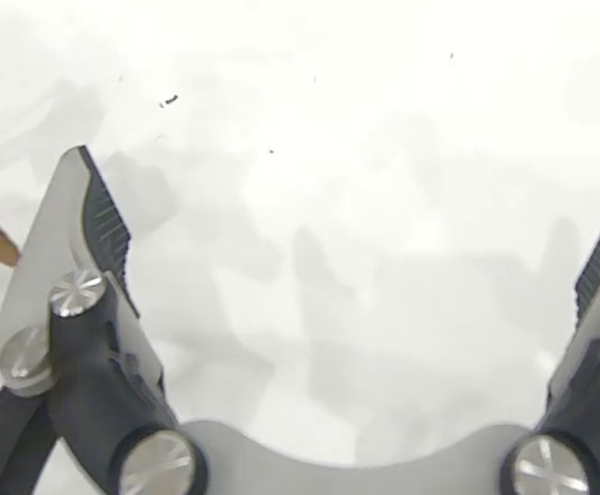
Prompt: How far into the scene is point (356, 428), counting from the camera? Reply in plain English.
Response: About 252mm.

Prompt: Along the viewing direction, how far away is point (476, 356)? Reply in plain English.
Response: Point (476, 356) sits about 242mm away.

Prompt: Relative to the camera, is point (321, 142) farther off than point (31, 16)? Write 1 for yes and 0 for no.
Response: 0

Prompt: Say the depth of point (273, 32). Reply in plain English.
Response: I'd say 307mm.

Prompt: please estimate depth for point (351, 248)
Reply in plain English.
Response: The camera is 267mm from point (351, 248).

